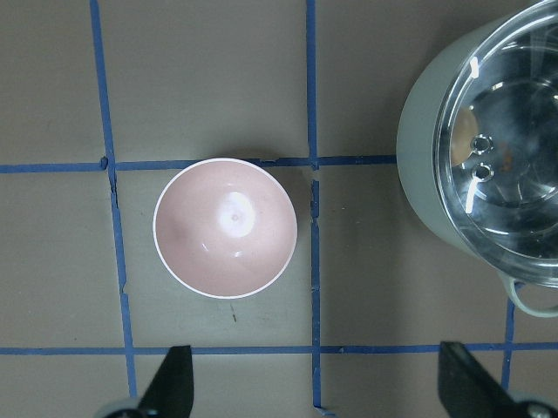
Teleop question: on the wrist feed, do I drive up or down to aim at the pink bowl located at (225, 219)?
Up.
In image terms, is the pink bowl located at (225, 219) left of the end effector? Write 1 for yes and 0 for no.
1
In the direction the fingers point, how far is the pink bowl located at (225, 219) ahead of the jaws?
315 mm.
